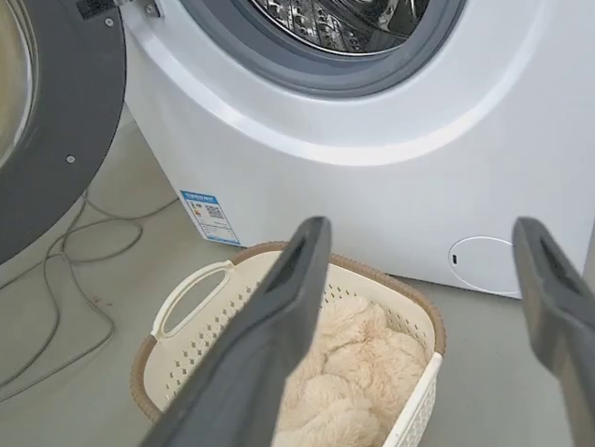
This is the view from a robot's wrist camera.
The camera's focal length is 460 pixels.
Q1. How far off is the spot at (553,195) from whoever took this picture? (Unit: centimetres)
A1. 44.0 centimetres

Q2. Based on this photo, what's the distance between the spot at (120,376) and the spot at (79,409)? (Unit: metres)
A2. 0.061 metres

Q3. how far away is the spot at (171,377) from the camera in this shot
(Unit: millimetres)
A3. 558 millimetres

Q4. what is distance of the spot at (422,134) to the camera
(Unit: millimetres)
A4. 490 millimetres

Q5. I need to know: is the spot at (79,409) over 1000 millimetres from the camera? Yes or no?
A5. no

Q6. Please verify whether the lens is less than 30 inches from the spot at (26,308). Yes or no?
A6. no

